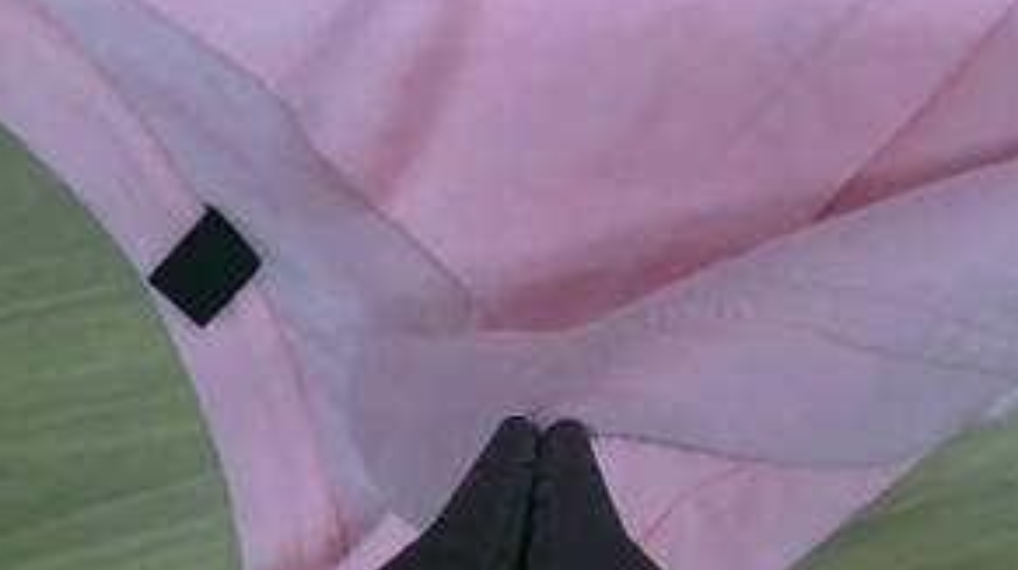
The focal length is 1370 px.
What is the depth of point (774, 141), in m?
0.285
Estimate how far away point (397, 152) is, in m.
0.281
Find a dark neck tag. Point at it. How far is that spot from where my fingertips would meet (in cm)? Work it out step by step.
Where the fingertips would meet: at (538, 452), depth: about 14.9 cm
Dark neck tag: at (204, 264), depth: about 28.5 cm
Ahead = object depth - fingertip depth = 28.5 - 14.9 = 13.6 cm
Right of the fingertips: about -7.5 cm
Down from the fingertips: about -2.2 cm
Total distance = sqrt(ahead^2 + right^2 + down^2) = sqrt(13.6^2 + (-7.5)^2 + (-2.2)^2) = 15.7 cm
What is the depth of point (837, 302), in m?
0.244
